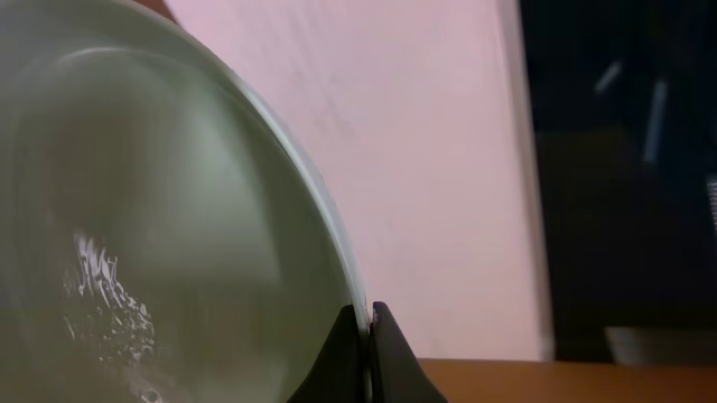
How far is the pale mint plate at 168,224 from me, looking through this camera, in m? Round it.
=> approximately 0.12 meters
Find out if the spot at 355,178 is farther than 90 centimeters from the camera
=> nope
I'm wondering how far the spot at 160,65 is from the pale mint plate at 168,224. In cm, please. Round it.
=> approximately 5 centimeters
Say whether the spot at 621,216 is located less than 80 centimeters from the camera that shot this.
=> yep
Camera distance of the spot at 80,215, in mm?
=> approximately 128 millimeters
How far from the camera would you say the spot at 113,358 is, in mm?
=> approximately 131 millimeters
